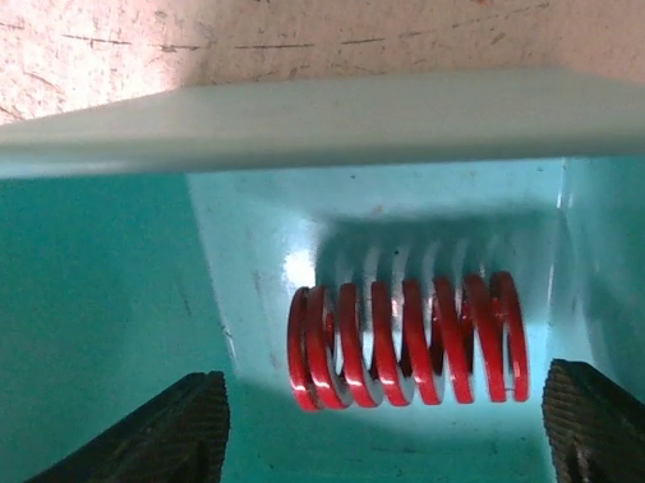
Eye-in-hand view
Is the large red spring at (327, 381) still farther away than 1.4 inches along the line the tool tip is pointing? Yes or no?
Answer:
No.
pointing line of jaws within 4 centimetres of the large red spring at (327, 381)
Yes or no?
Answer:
Yes.
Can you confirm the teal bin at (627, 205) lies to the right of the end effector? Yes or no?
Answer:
Yes.
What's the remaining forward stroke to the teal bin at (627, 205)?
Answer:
Roughly 0.01 metres ahead of the tips.
